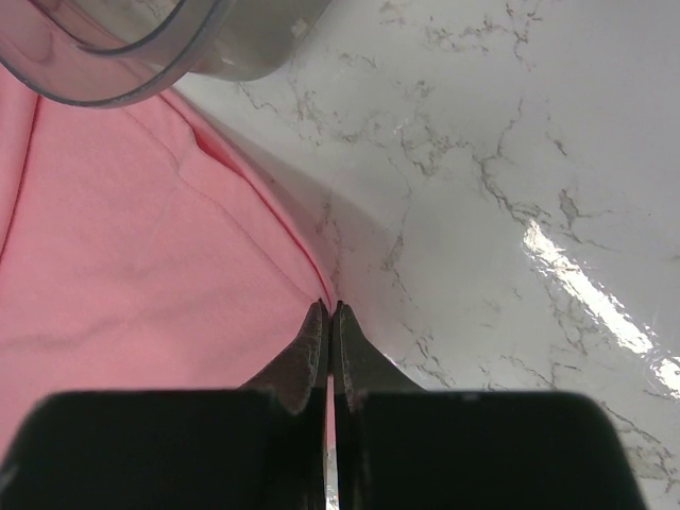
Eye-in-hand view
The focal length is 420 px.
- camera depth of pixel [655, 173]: 138 mm
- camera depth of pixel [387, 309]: 173 mm
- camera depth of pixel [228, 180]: 187 mm
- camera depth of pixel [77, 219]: 219 mm
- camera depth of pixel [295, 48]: 173 mm
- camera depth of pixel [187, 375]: 208 mm
